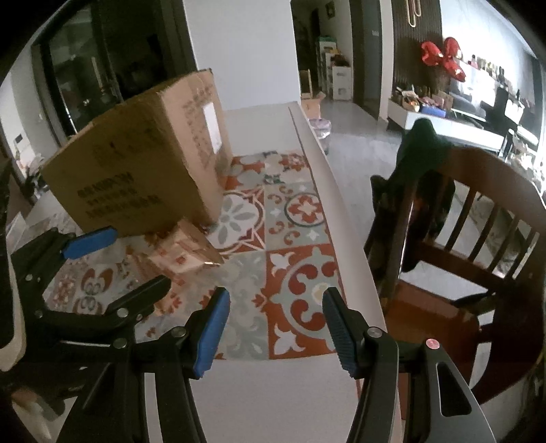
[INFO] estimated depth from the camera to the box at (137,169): 15.2 cm
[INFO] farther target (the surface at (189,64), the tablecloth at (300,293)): the surface at (189,64)
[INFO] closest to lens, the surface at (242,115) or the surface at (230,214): the surface at (230,214)
